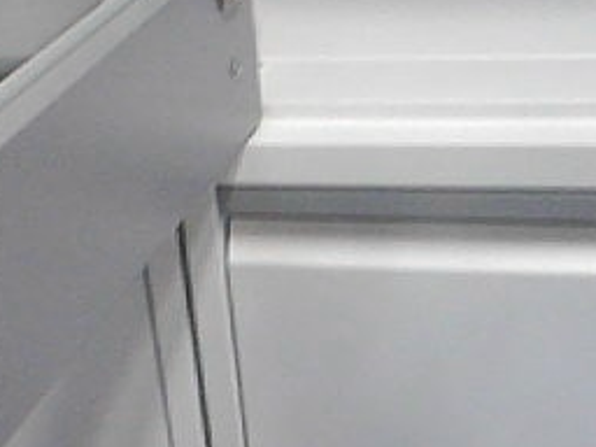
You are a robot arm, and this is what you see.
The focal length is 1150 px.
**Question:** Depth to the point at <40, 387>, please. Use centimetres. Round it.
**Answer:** 36 centimetres

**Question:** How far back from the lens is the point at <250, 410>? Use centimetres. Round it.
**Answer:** 64 centimetres

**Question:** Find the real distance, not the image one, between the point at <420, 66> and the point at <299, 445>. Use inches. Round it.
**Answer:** 9 inches

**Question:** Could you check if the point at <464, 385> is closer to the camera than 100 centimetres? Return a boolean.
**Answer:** true

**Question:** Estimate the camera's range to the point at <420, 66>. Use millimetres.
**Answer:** 619 millimetres

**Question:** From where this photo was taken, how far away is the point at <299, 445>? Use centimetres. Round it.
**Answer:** 65 centimetres

